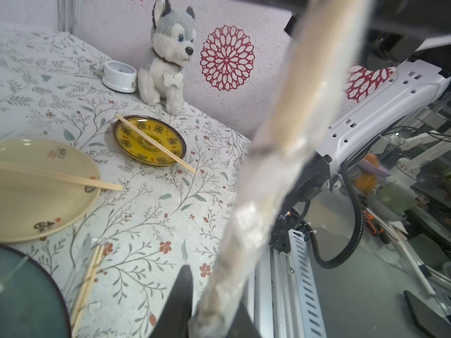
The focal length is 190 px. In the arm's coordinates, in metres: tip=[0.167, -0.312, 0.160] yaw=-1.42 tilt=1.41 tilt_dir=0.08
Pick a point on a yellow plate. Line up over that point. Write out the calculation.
Yellow plate: at (2, 207)
Spot straight below the gripper: (208, 272)
Error right in the picture ≈ -0.182 m
Error up in the picture ≈ 0.096 m
Picture right, in the arm's axes = (cos(yaw), sin(yaw)) = (cos(-1.42), sin(-1.42)) = (0.150, -0.989)
Picture up, in the arm's axes = (-sin(yaw), cos(yaw)) = (0.989, 0.150)
Move = error right · picture right + error up · picture up = -0.182 · (0.150, -0.989) + 0.096 · (0.989, 0.150) = (0.068, 0.194) m
New position = tip + move = (0.167, -0.312) + (0.068, 0.194) = (0.235, -0.118) m
Distance to move = √(0.068² + 0.194²) = 0.206 m
Lined up to begin with (within 0.02 m)? 0.206 ≥ 0.02, so no
